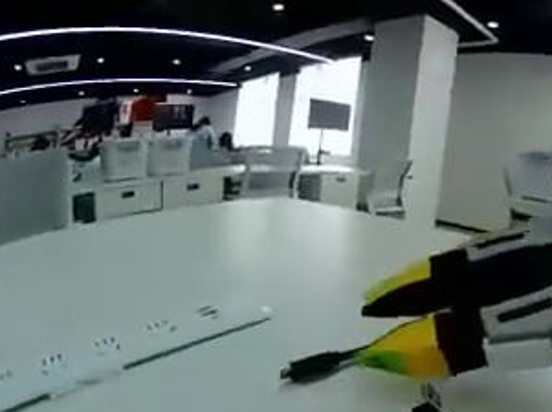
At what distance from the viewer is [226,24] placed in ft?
16.543

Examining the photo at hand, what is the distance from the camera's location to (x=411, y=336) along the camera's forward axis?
17.0 cm

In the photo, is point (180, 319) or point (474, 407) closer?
point (474, 407)

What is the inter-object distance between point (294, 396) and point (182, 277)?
0.224 metres

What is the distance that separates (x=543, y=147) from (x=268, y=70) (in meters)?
4.698

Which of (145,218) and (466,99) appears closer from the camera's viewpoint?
(145,218)

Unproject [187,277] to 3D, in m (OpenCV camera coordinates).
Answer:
(-0.091, 0.065, 0.380)

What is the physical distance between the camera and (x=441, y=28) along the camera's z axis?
3816 millimetres

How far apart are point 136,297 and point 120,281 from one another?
0.196 ft

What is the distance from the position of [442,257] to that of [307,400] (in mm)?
108

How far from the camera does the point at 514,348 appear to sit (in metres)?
0.139

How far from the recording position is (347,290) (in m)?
0.336

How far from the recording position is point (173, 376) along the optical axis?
0.208m

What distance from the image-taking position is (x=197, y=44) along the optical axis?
5735 mm

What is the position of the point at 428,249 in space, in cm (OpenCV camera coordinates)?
(20.3, 5.7, 48.9)

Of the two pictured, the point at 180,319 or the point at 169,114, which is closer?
the point at 180,319

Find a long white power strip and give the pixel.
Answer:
(85, 374)

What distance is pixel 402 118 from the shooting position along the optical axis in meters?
3.930
